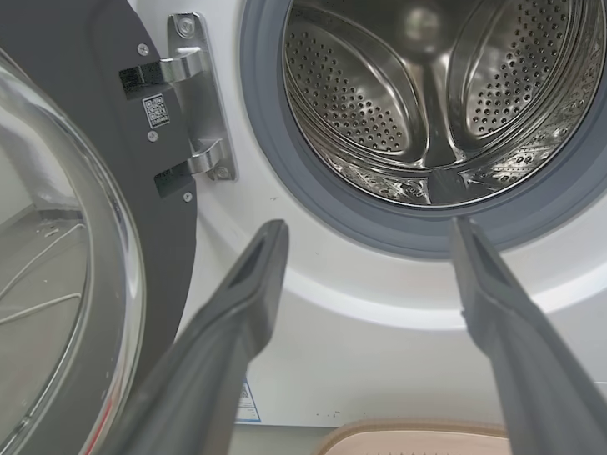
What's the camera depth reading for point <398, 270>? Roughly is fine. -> 17in
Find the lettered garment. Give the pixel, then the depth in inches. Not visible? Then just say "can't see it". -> can't see it
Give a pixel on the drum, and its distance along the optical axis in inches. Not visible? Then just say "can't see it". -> <442, 67>, 26in
